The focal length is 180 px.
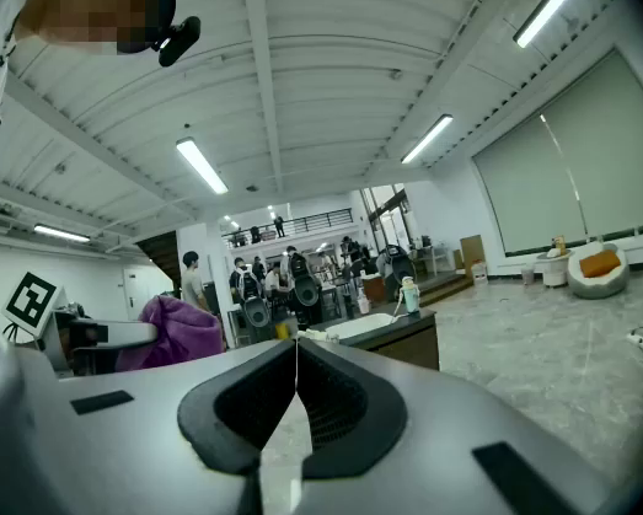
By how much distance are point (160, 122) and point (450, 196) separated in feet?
17.836

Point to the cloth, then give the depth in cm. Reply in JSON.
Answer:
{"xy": [181, 332], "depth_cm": 17.8}

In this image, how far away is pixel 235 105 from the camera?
4.547ft

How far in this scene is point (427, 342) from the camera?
39.26 inches

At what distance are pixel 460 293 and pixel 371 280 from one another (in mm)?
1860

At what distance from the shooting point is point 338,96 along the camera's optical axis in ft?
5.425

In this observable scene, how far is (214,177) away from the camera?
1.996 metres

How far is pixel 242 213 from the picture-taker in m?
3.585

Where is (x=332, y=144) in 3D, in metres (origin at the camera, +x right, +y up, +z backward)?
(0.203, 1.708, -2.558)

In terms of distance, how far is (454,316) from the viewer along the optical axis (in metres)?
2.448

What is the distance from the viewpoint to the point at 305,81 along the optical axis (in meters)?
1.367

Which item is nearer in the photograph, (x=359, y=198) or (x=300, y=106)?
(x=300, y=106)

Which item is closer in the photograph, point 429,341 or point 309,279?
point 429,341

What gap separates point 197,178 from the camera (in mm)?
2322

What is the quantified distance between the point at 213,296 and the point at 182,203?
1936 millimetres

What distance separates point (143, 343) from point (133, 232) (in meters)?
4.800

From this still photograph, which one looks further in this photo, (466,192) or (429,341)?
(466,192)

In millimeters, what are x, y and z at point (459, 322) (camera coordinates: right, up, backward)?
(1867, -879, -2205)
